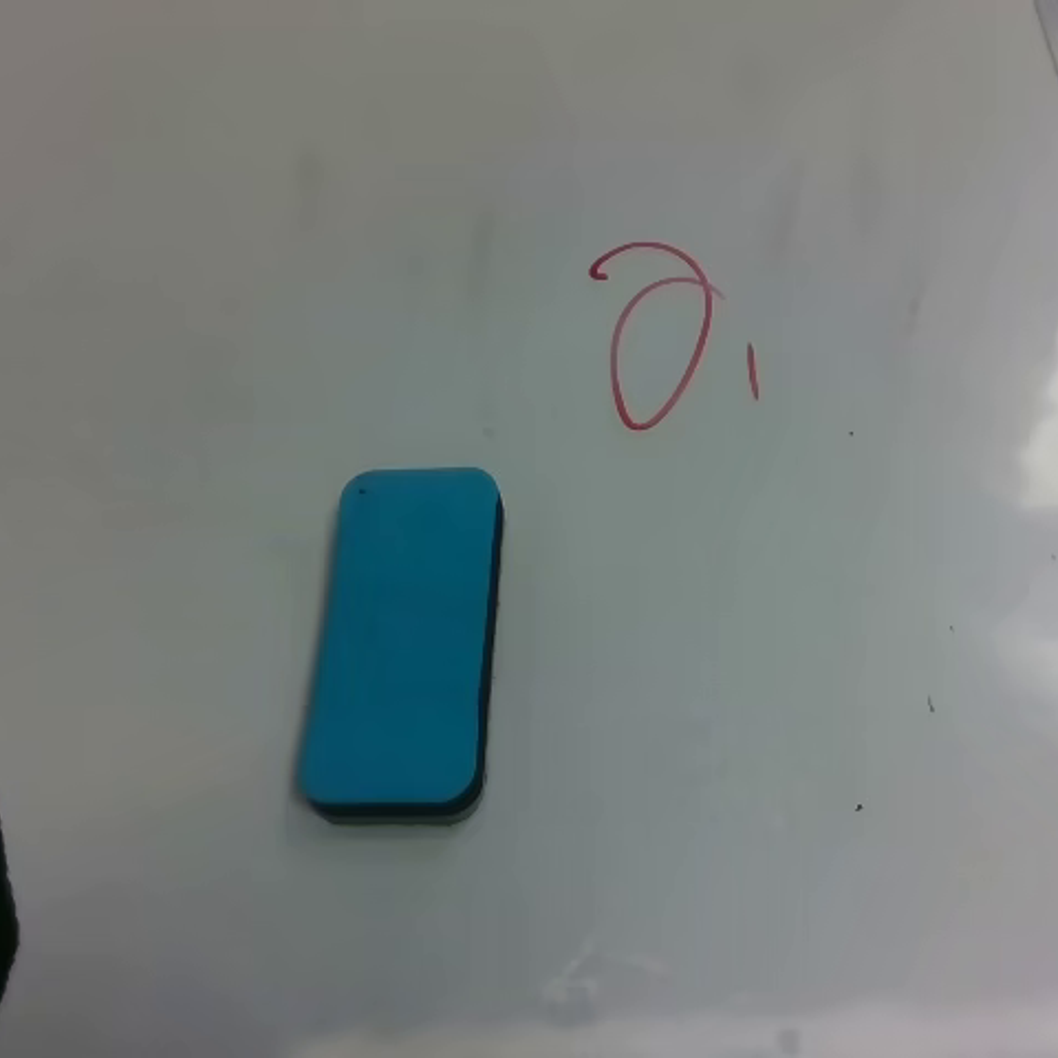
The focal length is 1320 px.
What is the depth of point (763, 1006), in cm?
32.5
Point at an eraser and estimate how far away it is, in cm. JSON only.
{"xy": [402, 640], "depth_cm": 39.4}
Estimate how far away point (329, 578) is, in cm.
41.8
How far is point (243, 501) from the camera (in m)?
0.44
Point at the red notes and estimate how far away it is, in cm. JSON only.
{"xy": [660, 331], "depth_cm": 46.2}
